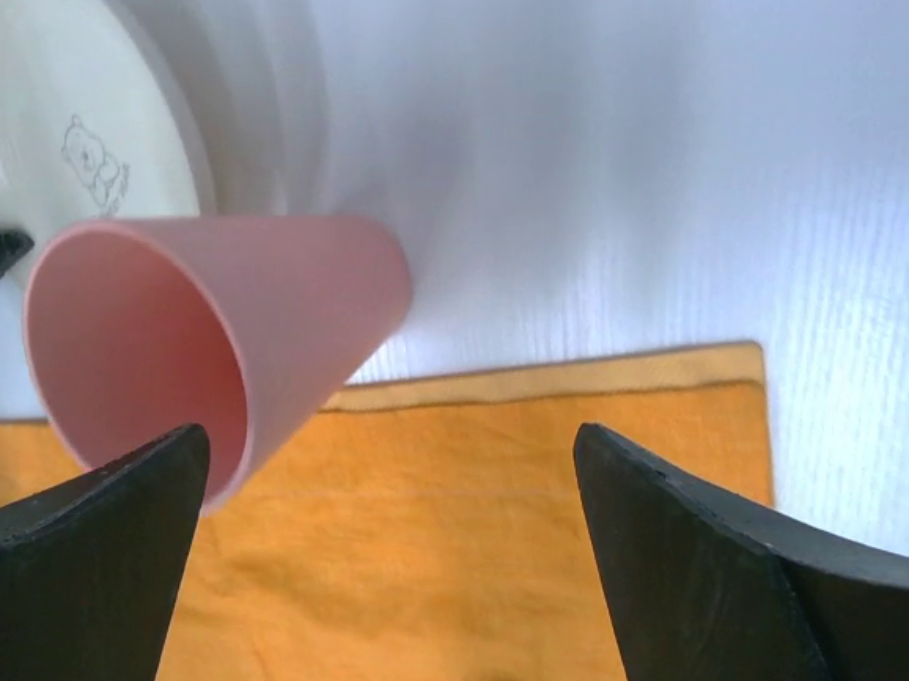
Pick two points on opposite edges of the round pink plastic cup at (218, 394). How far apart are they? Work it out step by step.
Physical size ≈ 8.0 cm
Edges: (217, 217), (220, 503)
Apparent size = √((220 − 217)² + (503 − 217)²) = 286 px
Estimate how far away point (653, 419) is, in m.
0.234
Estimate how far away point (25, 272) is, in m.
0.361
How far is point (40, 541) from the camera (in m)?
0.079
